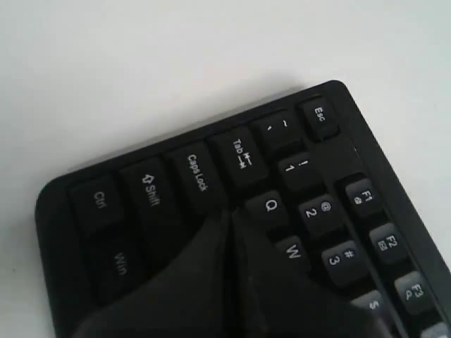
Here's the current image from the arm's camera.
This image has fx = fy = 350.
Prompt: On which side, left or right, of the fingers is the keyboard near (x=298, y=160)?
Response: Confirmed: right.

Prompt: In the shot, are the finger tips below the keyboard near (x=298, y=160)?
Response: Yes.

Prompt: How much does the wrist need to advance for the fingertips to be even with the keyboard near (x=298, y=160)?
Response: Something like 2.9 centimetres.

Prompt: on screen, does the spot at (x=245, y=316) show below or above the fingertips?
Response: The spot at (x=245, y=316) appears below the fingertips in the photo.

